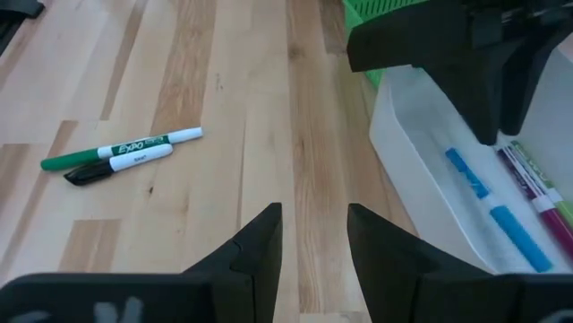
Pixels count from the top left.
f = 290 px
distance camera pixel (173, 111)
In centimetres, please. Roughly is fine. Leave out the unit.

28

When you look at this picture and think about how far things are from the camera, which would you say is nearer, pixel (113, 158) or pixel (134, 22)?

pixel (113, 158)

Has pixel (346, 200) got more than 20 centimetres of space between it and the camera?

yes

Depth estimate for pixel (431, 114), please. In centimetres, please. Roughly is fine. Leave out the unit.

27

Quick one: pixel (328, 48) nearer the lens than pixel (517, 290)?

no

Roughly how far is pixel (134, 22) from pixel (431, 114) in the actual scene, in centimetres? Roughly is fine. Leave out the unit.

35

